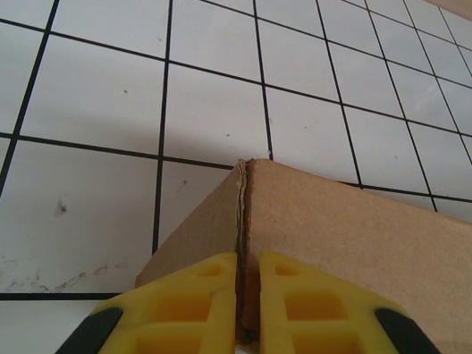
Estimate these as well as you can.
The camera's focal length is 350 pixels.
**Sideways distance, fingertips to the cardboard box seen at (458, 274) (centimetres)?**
7.6 cm to the right

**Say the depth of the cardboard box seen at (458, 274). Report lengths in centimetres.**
approx. 12.4 cm

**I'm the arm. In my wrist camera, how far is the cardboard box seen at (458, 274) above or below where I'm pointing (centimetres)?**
2.5 cm down

